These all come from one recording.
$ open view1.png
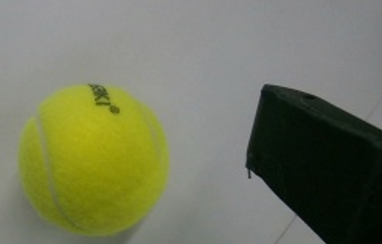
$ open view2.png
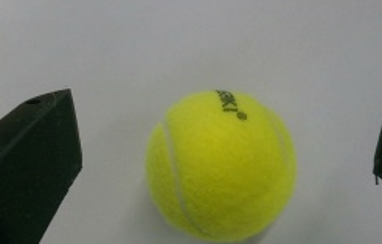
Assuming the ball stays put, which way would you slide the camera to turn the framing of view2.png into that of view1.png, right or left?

right

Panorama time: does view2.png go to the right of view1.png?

no

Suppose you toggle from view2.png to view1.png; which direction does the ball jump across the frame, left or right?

left

